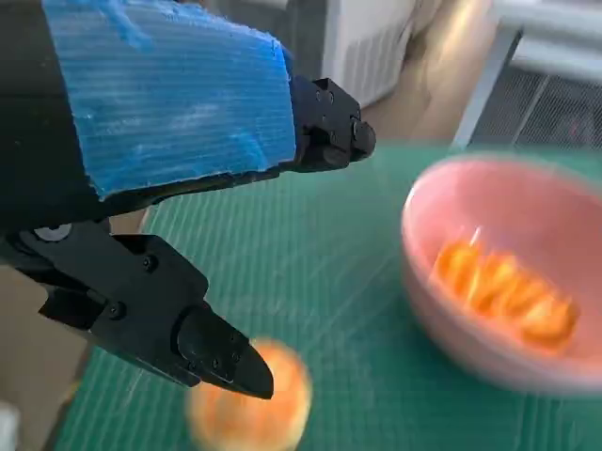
Question: Depth to the surface at x=213, y=21, please.
Answer: 6.3 centimetres

Question: The surface at x=348, y=257 vs the surface at x=417, y=409, which is nearer the lens?
Answer: The surface at x=417, y=409

Question: Tell me how far into the scene the surface at x=423, y=291 sits, measured from the camera.
Answer: 23.5 centimetres

Question: Compute the depth of the surface at x=217, y=192 in camera coordinates.
Answer: 40.3 centimetres

